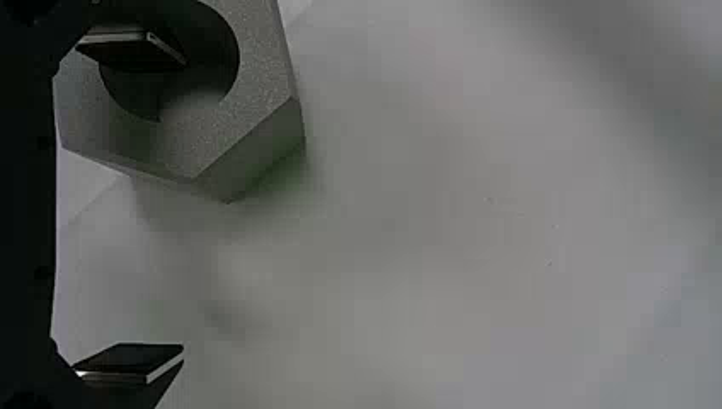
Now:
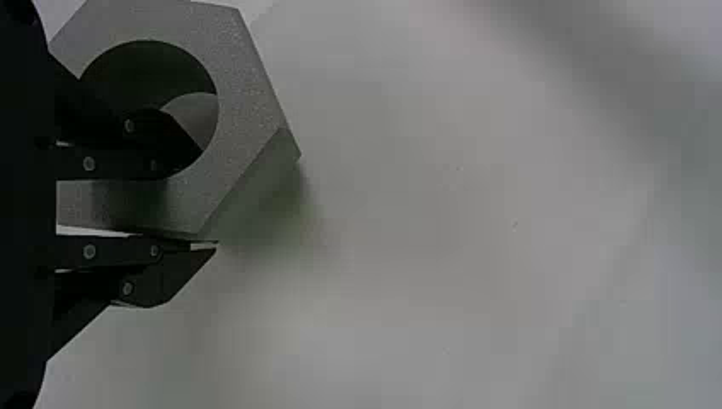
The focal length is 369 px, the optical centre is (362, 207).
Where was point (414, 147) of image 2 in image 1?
[445, 172]
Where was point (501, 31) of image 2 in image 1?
[548, 49]
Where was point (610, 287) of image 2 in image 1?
[650, 338]
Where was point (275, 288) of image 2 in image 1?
[287, 314]
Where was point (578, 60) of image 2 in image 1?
[632, 85]
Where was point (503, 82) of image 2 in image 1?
[546, 106]
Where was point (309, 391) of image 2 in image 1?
out of view
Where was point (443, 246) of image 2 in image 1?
[469, 281]
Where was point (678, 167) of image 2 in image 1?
out of view
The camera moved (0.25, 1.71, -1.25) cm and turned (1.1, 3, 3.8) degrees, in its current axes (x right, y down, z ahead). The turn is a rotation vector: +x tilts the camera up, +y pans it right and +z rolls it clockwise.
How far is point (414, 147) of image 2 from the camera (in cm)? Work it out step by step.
Same point in image 1: (445, 172)
Lens distortion: small
With the camera's turn undone = (445, 172) rotated by (-1.1, -3, -3.8) degrees = (423, 175)
Parallax in y = 175 - 147 = 28 px
Pixels from centre = 175 - 207 = -32 px
Depth = (focal length * move down - pixels from centre * move ahead) / parallax = (369 * 1.71 - (-32) * (-1.25)) / 28 = (630.99 - 40) / 28 = 590.99 / 28 = 21.1 cm
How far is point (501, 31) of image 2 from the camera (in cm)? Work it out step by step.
Same point in image 1: (548, 49)
Lens distortion: small
With the camera's turn undone = (548, 49) rotated by (-1.1, -3, -3.8) degrees = (513, 50)
Parallax in y = 50 - 31 = 19 px
Pixels from centre = 50 - 207 = -157 px
Depth = (focal length * move down - pixels from centre * move ahead) / parallax = (369 * 1.71 - (-157) * (-1.25)) / 19 = (630.99 - 196.25) / 19 = 434.74 / 19 = 22.9 cm
